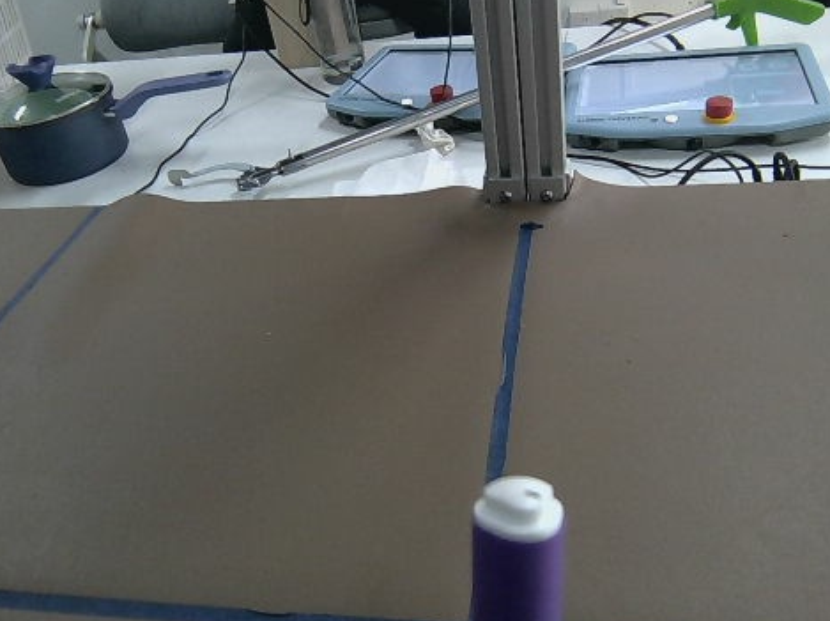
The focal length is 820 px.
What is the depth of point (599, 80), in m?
1.03
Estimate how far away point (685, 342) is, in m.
0.51
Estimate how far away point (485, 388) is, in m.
0.50
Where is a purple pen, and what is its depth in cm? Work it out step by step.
Position in the image: (517, 513)
Opposite edges: (473, 599), (562, 601)
Span in the image = sqrt((562 - 473)**2 + (601 - 599)**2) = 89 px
Real span ~ 1.5 cm
Distance from the camera = focal length * real span / span in the image = 820 * 1.5 / 89 = 13.8 cm
